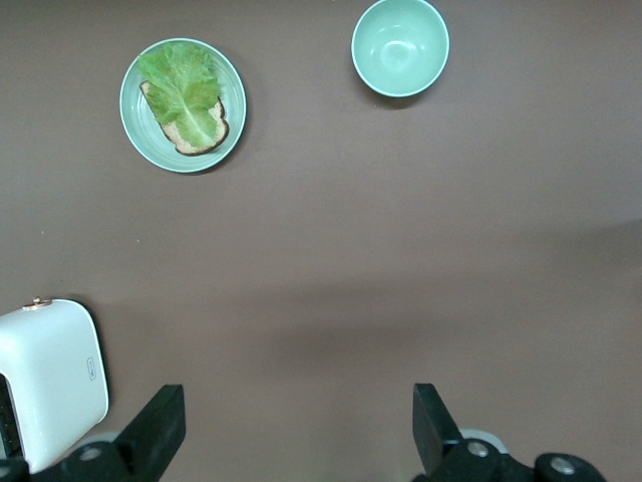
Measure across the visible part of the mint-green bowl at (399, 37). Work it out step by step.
True size ≈ 13.6 cm
Edge pixels: (351, 48), (448, 48)
Size in pixels = 448 - 351 = 97 px
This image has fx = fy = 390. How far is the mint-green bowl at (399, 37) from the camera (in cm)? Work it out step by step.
Depth = focal length · true size / size in pixels = 390 · 13.6 / 97 = 54.7 cm
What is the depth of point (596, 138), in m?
0.588
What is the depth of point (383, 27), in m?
0.562
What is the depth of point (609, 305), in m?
0.623
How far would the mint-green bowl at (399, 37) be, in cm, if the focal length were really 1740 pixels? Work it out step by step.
Depth = focal length · true size / size in pixels = 1740 · 13.6 / 97 = 244.0 cm
